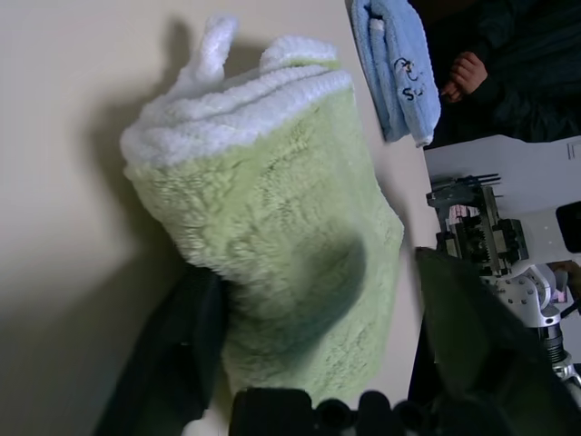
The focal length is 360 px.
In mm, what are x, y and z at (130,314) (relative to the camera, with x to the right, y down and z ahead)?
(-46, 27, 103)

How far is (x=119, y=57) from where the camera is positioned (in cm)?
11.1

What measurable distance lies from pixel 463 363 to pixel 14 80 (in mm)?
128

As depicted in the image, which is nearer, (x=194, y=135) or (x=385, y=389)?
(x=194, y=135)

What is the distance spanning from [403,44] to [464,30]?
78.8cm

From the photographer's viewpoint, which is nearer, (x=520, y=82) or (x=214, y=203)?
(x=214, y=203)

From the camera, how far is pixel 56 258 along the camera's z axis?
0.087 metres

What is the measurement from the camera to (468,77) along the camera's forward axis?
0.902 metres

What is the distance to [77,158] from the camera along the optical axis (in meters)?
0.095

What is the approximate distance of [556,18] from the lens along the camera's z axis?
2.969 ft

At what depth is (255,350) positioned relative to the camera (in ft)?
0.371

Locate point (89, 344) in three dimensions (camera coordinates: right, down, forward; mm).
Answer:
(-52, 32, 92)

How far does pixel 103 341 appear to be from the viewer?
95mm

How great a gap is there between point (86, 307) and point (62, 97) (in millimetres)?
56

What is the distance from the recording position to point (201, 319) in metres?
0.086

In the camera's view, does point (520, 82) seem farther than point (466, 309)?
Yes

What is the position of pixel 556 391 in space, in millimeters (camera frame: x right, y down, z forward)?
(49, 31, 65)

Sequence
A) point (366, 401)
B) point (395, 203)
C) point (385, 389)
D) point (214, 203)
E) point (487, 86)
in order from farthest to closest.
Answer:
point (487, 86), point (395, 203), point (385, 389), point (214, 203), point (366, 401)

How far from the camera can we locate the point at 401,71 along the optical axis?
1.245ft

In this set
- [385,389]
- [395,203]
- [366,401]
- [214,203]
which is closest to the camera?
[366,401]

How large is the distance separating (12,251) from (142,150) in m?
0.037

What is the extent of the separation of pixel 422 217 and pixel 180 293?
53.6cm

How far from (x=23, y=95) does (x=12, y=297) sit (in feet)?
0.157
